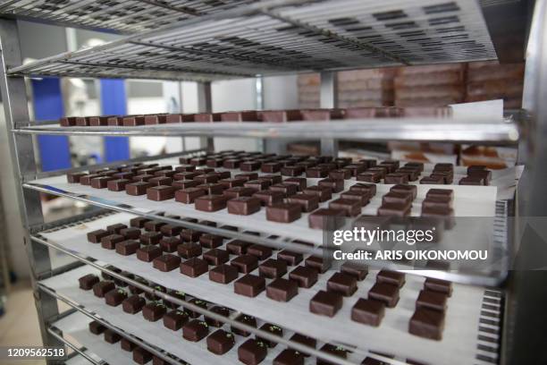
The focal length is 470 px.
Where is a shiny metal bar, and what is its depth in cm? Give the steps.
Position in the image: (319, 131)
Opposite edges: (15, 131), (519, 131)
Size in pixels = 519 - 15 = 504 px
Real size ~ 49.3 cm
Distance = focal length * real size / size in pixels = 470 * 49.3 / 504 = 46.0 cm
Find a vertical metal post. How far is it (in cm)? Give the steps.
Position in the image: (329, 104)
Opposite edges: (329, 72), (329, 155)
Size in pixels = 155 - 72 = 83 px
Real size ~ 16.2 cm
Distance = focal length * real size / size in pixels = 470 * 16.2 / 83 = 91.7 cm
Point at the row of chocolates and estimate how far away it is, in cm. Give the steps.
Position in the image: (252, 117)
Opposite edges: (59, 123), (450, 112)
Size in pixels = sqrt((450 - 59)**2 + (123 - 112)**2) = 391 px
Real size ~ 48.5 cm
Distance = focal length * real size / size in pixels = 470 * 48.5 / 391 = 58.3 cm
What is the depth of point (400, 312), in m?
0.580
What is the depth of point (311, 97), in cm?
133.6
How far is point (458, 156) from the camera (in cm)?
108.4
